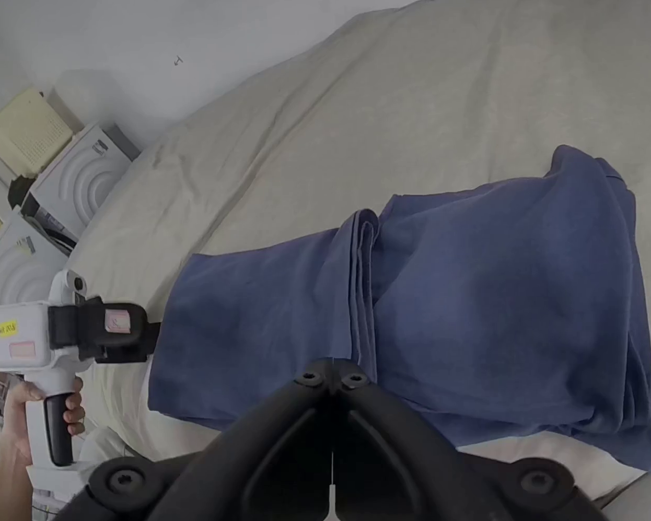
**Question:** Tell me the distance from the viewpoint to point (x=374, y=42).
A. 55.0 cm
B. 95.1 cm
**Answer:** A

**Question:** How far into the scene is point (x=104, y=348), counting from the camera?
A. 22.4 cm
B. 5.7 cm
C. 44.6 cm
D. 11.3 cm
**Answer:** A

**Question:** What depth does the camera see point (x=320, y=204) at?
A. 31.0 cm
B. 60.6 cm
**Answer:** A

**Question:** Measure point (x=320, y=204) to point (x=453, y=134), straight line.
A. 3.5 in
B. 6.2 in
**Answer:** B

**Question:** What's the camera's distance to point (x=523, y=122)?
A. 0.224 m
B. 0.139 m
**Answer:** A

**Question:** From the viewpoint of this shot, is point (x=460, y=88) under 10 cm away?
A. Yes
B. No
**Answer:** B

